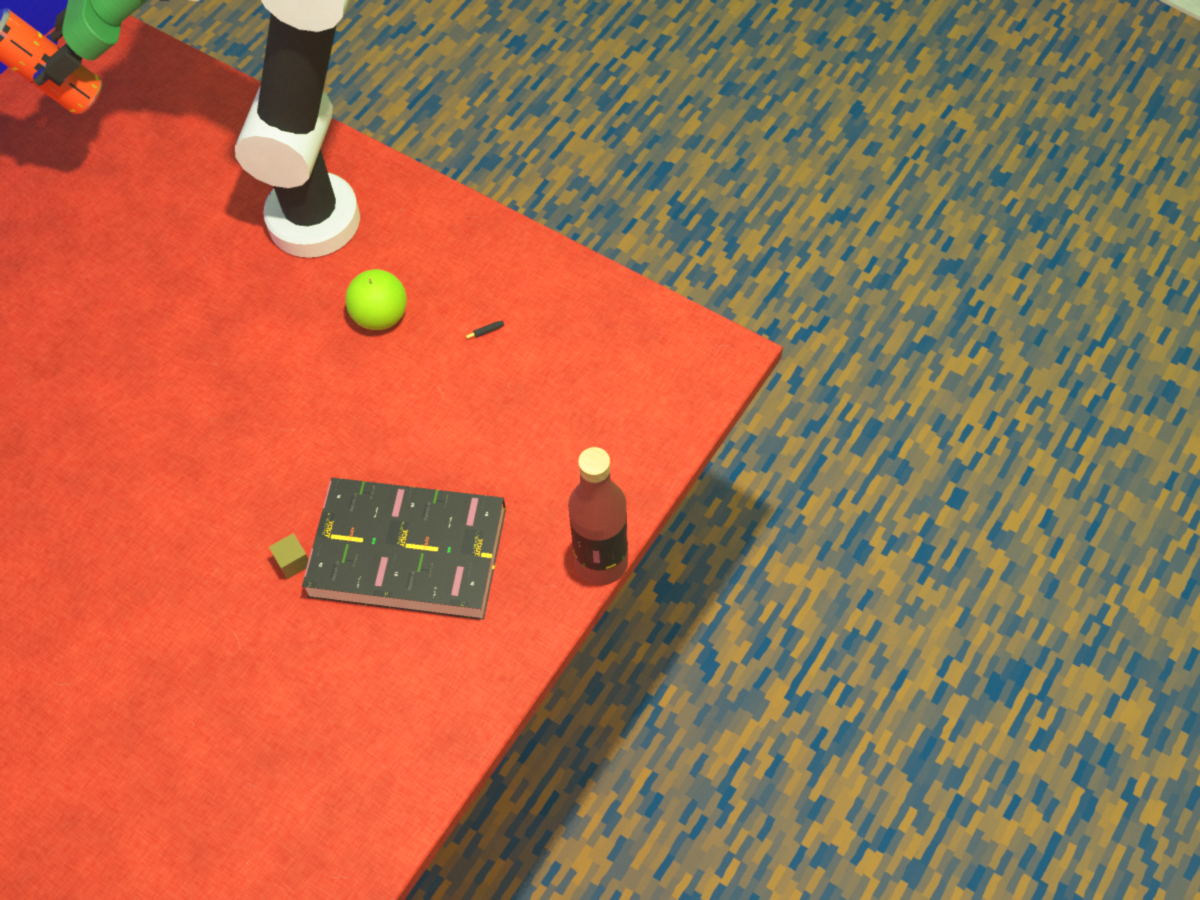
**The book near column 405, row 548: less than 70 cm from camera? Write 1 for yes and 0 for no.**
0

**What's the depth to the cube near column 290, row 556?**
The camera is 153 cm from the cube near column 290, row 556.

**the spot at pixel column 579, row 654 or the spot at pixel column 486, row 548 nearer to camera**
The spot at pixel column 486, row 548.

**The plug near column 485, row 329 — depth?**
170 cm or so.

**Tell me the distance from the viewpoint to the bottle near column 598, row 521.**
141 cm from the camera.

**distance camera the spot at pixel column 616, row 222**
It's roughly 263 cm from the lens.

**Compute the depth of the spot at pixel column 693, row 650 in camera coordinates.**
That's 221 cm.

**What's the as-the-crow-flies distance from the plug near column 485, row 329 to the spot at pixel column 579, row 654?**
They're about 71 cm apart.

